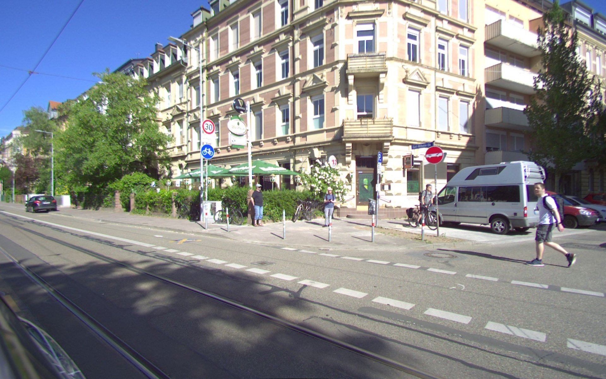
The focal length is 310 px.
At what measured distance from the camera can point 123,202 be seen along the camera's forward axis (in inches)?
972

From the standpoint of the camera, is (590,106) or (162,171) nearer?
(590,106)

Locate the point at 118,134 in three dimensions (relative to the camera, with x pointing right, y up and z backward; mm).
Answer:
(-13917, 4041, -24378)

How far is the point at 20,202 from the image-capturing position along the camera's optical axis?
5156 centimetres

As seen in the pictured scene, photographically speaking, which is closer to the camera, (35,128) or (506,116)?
(506,116)

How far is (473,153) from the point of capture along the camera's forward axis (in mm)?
20885

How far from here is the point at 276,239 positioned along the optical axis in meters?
10.7

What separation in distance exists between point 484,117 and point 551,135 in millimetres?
4684

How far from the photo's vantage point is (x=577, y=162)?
53.6 feet

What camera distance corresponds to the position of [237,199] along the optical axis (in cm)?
1450

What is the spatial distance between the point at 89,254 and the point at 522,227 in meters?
14.3

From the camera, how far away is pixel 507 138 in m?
22.7

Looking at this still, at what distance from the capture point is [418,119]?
61.3 feet

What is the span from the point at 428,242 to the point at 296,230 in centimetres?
502

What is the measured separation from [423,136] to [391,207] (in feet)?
15.4

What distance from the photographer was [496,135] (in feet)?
72.8

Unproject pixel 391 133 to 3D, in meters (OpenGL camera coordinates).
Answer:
(4.88, 2.81, -16.46)

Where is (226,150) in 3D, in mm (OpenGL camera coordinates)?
(-5733, 2970, -25101)

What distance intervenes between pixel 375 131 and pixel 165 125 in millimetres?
23296

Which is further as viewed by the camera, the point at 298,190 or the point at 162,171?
the point at 162,171

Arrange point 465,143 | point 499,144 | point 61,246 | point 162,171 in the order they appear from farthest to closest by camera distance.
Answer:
point 162,171 > point 499,144 > point 465,143 > point 61,246

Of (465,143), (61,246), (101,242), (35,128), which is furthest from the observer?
(35,128)

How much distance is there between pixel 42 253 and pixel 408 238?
10726mm
